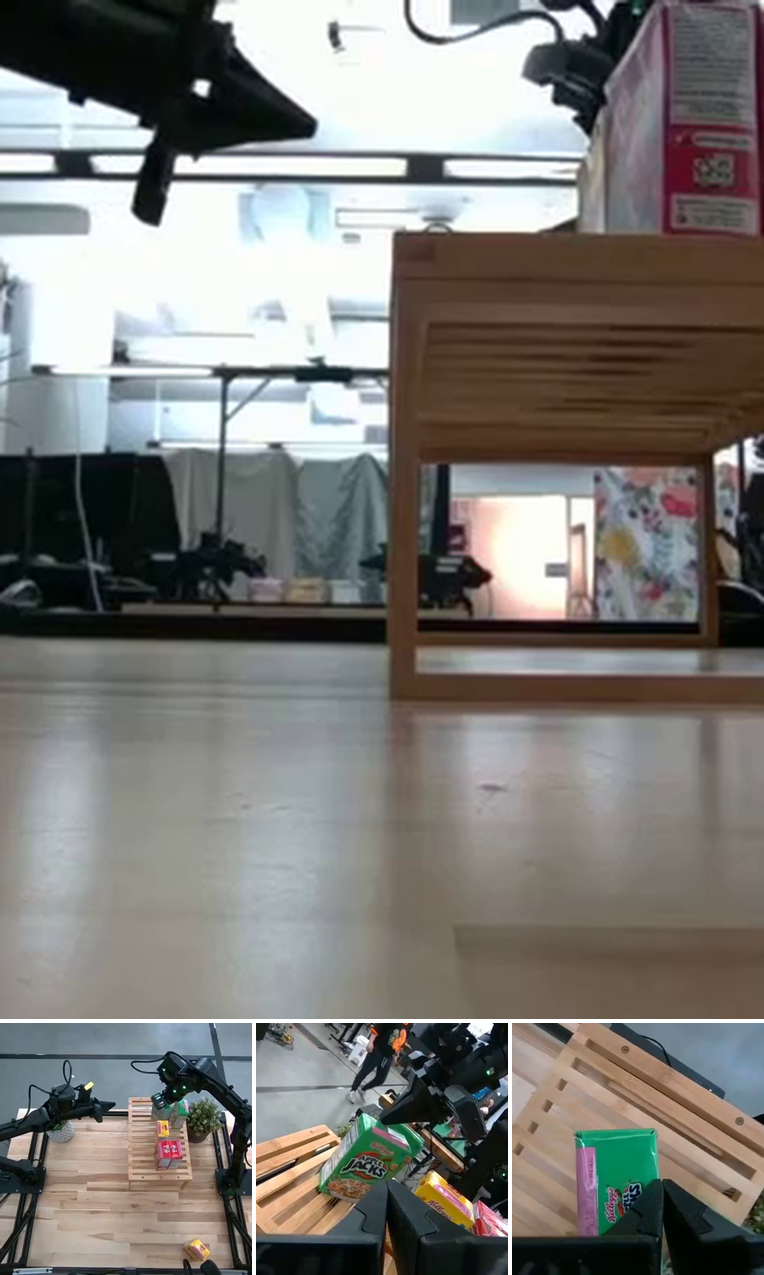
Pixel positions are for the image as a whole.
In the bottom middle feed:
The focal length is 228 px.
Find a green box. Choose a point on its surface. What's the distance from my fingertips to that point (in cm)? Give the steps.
Where the fingertips would meet: at (388, 1190), depth ≈ 11.0 cm
Green box: at (378, 1124), depth ≈ 29.8 cm
Ahead = object depth − fingertip depth = 29.8 − 11.0 = 18.8 cm
Right of the fingertips ≈ 0.5 cm
Down from the fingertips ≈ -5.3 cm
Total distance = √(ahead² + right² + down²) = √(18.8² + 0.5² + (-5.3)²) = 19.5 cm
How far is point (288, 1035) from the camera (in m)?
3.498
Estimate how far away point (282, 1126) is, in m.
2.088
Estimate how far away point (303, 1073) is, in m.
3.210
